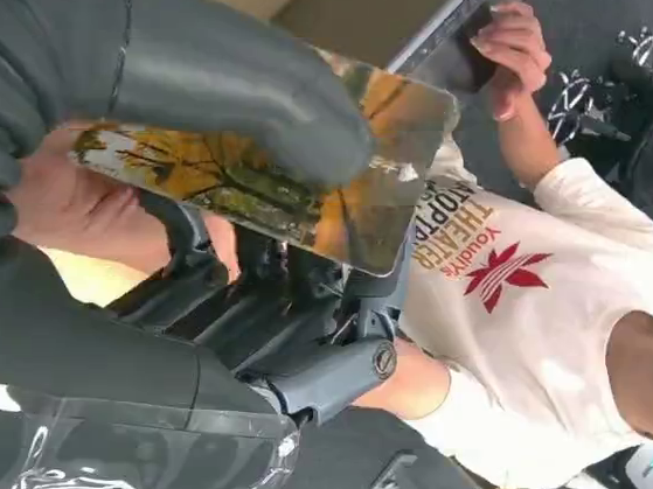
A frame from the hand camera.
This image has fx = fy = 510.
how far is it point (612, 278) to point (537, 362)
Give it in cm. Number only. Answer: 14.3
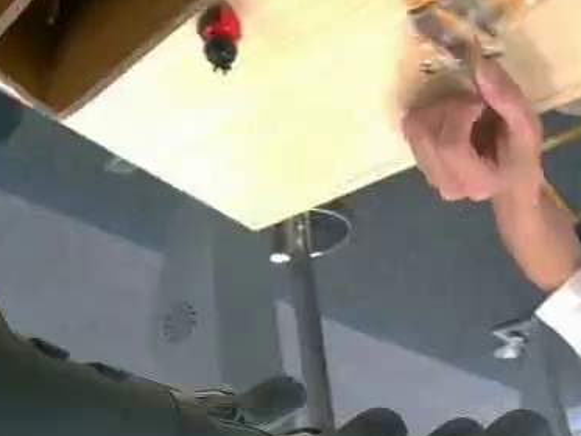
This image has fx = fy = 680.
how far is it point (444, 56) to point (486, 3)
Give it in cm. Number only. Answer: 4.6
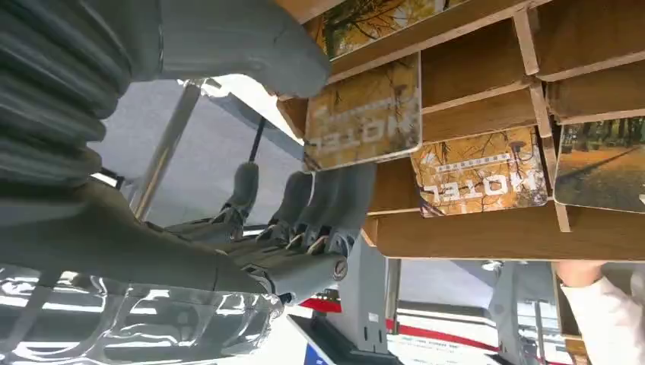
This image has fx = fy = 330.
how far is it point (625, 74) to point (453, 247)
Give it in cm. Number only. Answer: 9.9
